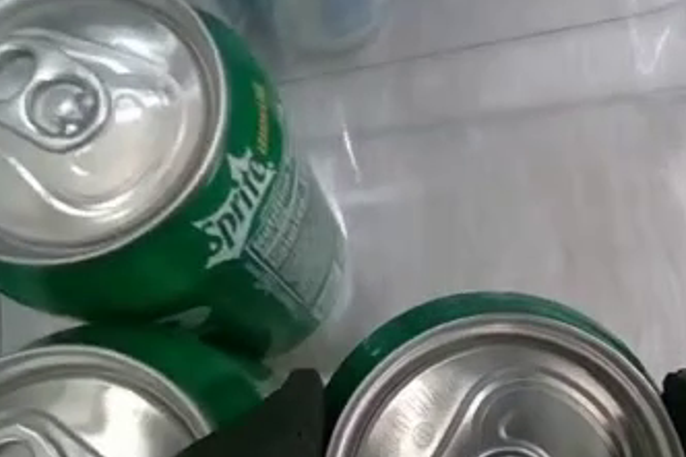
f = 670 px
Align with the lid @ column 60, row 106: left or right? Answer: left
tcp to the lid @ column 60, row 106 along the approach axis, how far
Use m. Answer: 0.025 meters
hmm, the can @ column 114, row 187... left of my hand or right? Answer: left
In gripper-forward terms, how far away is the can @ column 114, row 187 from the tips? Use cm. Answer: 1.6 centimeters
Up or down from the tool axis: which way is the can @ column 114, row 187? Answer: up
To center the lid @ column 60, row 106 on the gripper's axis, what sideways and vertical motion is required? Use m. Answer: 0.077 meters to the left and 0.044 meters up
